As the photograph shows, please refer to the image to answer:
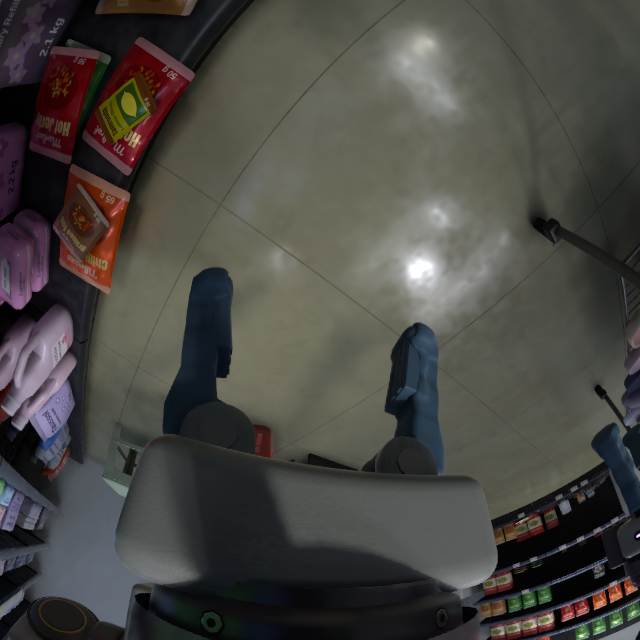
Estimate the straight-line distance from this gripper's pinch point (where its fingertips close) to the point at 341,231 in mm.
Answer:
434

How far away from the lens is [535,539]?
200.7 cm

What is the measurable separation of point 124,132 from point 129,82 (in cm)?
7.7

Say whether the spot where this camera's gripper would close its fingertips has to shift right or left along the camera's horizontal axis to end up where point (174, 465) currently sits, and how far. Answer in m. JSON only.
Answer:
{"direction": "left", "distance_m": 0.023}

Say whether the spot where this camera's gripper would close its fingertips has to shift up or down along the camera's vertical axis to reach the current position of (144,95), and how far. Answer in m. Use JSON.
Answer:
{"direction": "up", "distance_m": 0.304}

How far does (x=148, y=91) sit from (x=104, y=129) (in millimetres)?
94

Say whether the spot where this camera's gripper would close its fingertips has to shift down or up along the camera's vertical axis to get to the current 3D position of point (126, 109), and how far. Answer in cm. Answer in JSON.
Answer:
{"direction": "up", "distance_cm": 29.2}

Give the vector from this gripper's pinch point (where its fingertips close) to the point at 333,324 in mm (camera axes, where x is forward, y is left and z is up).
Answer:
(535, -31, -12)

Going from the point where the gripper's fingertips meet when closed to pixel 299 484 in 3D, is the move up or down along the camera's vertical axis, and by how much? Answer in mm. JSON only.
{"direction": "down", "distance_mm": 29}

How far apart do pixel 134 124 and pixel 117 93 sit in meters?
0.063

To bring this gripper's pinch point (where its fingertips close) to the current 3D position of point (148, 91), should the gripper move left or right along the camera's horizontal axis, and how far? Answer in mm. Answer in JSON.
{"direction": "left", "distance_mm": 233}

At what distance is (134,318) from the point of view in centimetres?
66.3

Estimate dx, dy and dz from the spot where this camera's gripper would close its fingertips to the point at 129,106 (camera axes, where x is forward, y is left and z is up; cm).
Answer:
(14.2, 26.4, 29.5)

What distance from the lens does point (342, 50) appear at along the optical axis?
321mm

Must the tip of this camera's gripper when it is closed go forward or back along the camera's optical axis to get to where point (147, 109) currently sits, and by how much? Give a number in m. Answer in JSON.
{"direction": "forward", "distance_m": 0.154}

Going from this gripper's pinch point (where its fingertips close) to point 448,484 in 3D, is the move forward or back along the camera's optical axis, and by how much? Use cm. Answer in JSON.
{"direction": "back", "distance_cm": 7.3}

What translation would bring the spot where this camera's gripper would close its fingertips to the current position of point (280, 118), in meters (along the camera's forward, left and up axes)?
(0.274, 0.064, 0.330)

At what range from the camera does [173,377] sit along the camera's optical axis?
79.9 cm

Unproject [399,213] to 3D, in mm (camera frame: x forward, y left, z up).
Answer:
(496, -146, 195)

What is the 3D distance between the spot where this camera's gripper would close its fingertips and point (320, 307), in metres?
0.507
